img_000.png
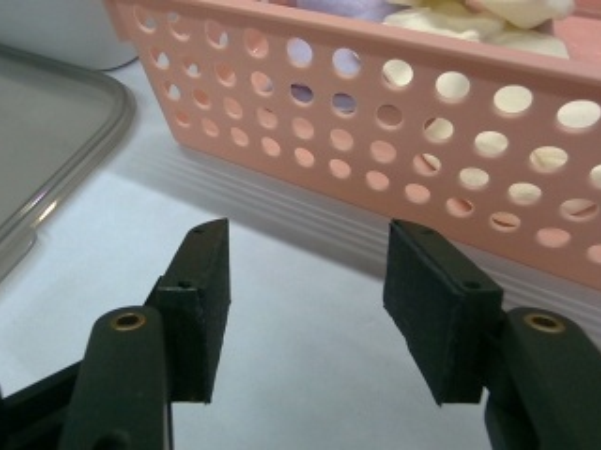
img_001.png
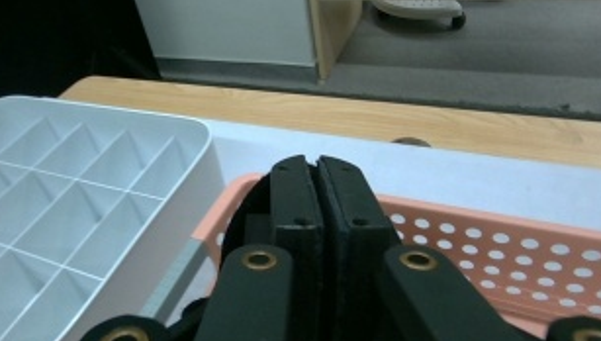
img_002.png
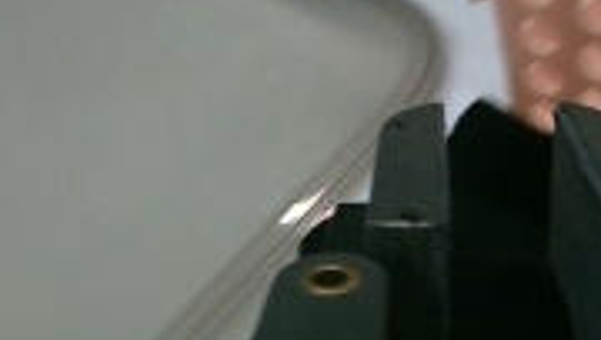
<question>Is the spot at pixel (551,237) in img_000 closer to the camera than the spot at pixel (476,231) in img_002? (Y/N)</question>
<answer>Y</answer>
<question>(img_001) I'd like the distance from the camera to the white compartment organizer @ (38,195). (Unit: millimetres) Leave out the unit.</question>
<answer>403</answer>
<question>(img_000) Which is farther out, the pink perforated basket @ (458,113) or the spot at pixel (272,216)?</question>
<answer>spot at pixel (272,216)</answer>
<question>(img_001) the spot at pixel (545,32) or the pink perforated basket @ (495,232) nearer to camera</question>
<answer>pink perforated basket @ (495,232)</answer>
